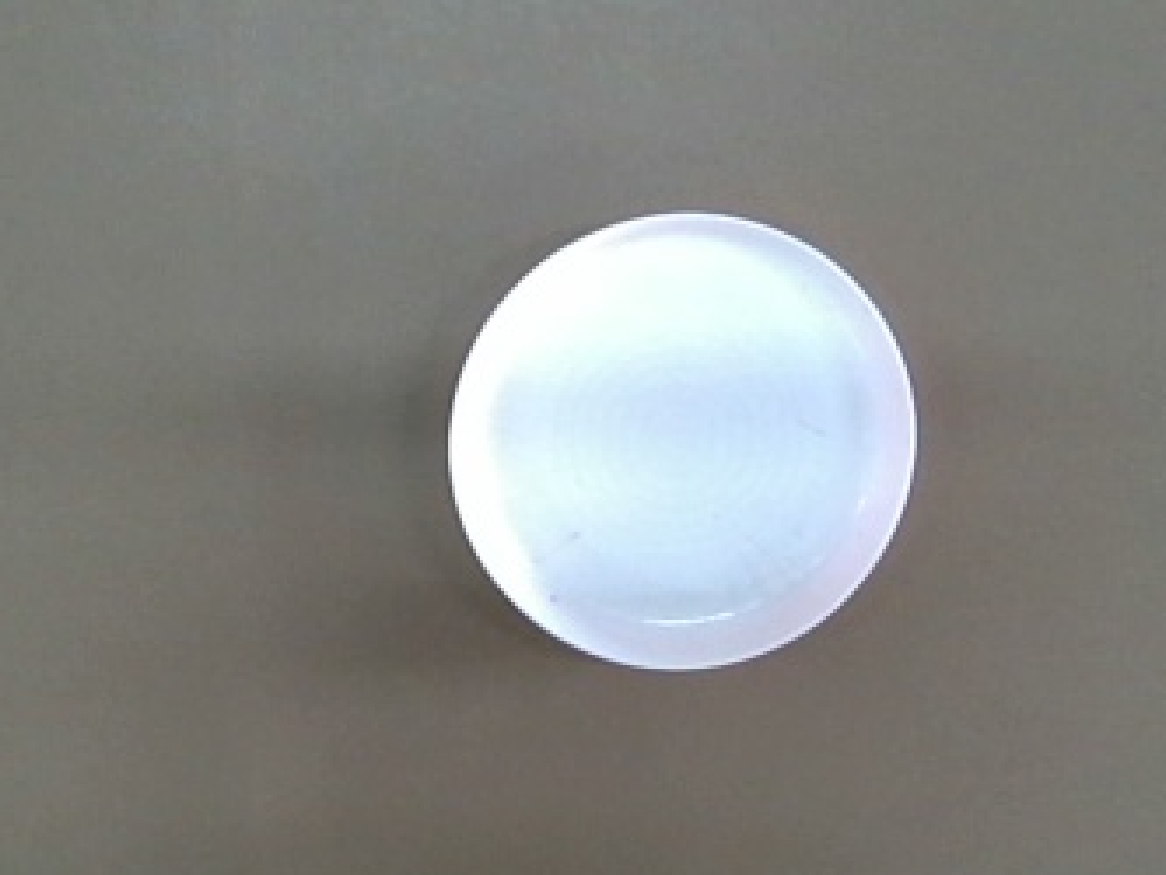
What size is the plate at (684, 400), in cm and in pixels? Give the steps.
Actual span ≈ 18.6 cm
Edge pixels: (449, 441), (915, 441)
Apparent span = 915 - 449 = 466 px
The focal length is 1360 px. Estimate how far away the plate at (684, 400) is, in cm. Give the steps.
Distance from the camera = focal length * actual span / apparent span = 1360 * 18.6 / 466 = 54.3 cm
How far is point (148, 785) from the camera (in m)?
0.59
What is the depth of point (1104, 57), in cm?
52.5
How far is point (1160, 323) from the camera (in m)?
0.55
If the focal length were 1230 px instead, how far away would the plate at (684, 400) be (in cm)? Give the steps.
Distance from the camera = focal length * actual span / apparent span = 1230 * 18.6 / 466 = 49.1 cm
